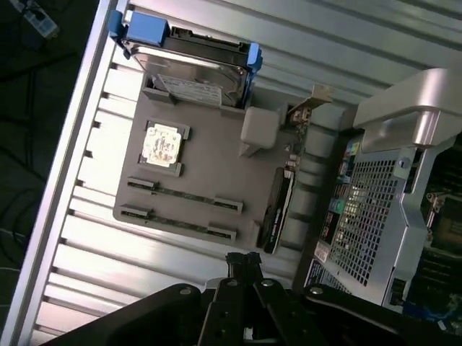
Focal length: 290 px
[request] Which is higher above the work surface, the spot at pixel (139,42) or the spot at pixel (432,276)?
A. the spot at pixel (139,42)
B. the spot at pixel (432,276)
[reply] A.
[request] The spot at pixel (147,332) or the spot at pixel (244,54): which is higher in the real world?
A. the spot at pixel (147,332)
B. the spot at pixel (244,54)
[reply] A.
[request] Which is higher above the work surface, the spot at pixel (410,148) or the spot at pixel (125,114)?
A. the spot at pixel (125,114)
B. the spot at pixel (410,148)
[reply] B.
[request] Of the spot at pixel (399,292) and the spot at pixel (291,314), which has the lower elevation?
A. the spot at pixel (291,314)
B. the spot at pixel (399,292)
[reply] B.
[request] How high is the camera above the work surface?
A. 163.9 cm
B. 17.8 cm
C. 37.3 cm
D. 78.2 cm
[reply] C.
